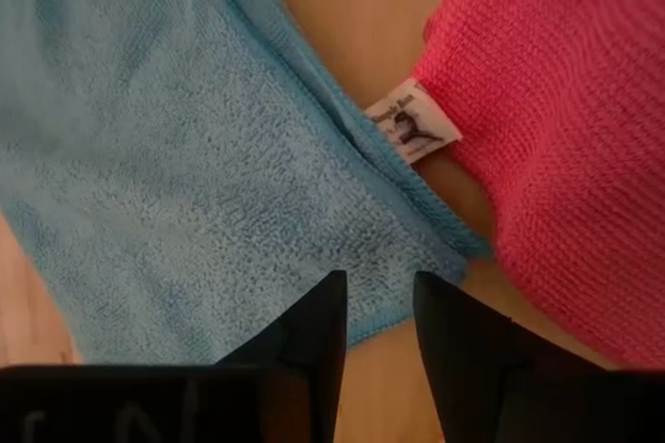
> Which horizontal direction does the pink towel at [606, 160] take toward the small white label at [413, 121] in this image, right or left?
left
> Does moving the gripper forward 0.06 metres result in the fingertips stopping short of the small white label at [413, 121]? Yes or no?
no
